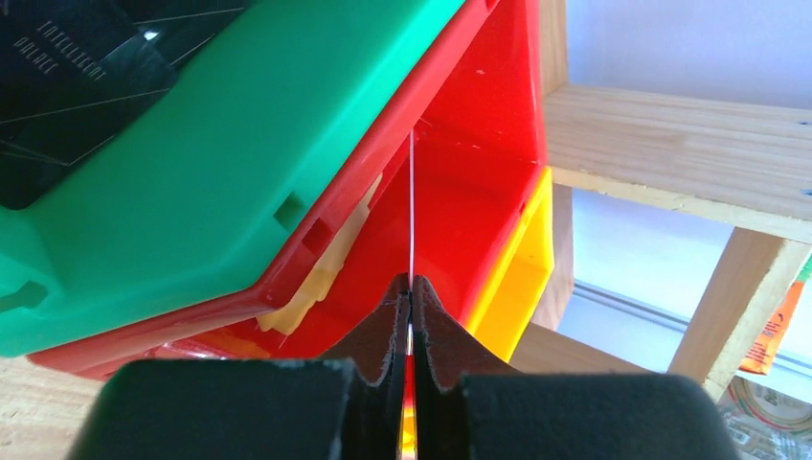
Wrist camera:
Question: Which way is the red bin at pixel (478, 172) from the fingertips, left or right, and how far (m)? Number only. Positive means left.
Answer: -0.036

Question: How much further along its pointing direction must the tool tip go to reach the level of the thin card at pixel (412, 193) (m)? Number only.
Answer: 0.076

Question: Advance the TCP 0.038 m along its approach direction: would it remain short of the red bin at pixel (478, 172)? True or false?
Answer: true

